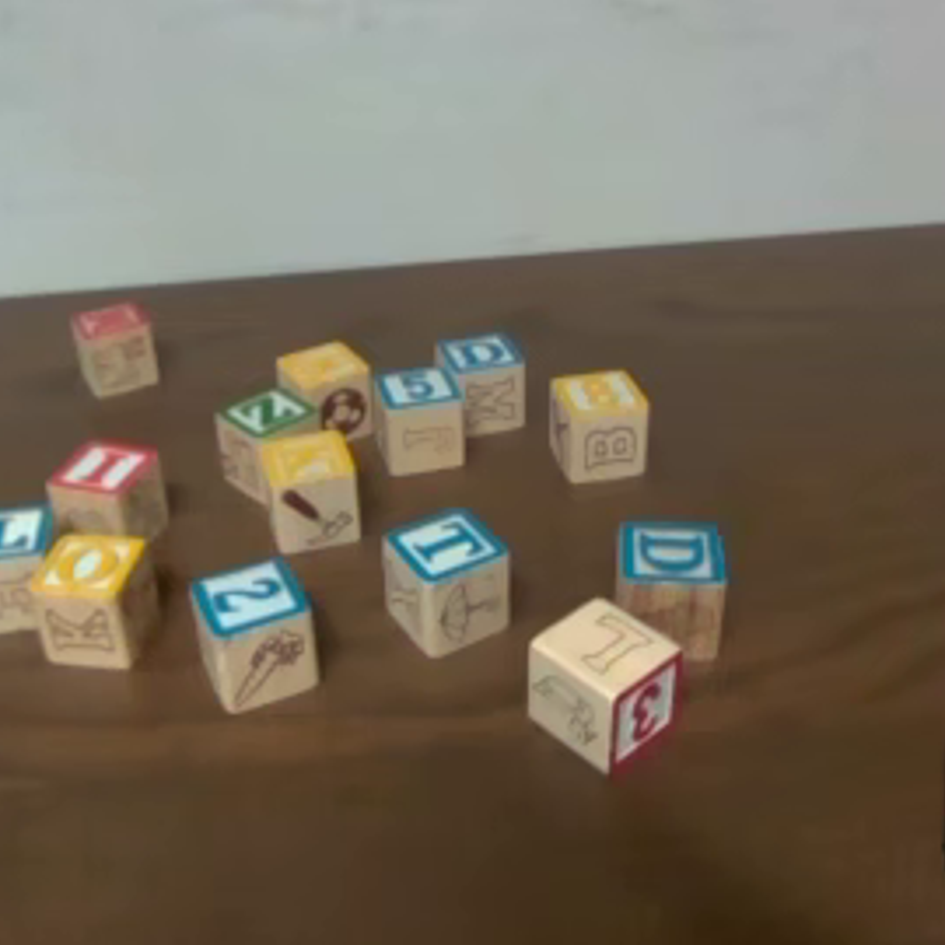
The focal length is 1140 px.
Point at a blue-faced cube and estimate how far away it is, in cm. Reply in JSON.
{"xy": [446, 565], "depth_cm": 34.4}
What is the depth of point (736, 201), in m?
0.616
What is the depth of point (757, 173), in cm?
60.9
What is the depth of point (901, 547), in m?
0.385
